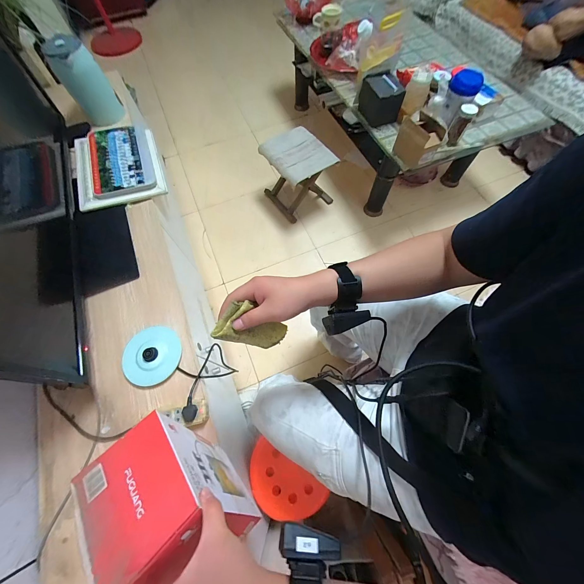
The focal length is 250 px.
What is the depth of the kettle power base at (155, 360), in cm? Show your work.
Endpoints: (151, 326), (151, 387)
Physical size ≈ 16.5 cm
Size in the image = 387 − 326 = 61 px
Distance from the camera = focal length × physical size ÷ size in the image = 250 × 16.5 ÷ 61 = 67.6 cm
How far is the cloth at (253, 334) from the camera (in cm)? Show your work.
Endpoints: (218, 319), (287, 332)
Physical size ≈ 10.1 cm
Size in the image = √((287 − 218)² + (332 − 319)²) = 70 px
Distance from the camera = focal length × physical size ÷ size in the image = 250 × 10.1 ÷ 70 = 36.1 cm
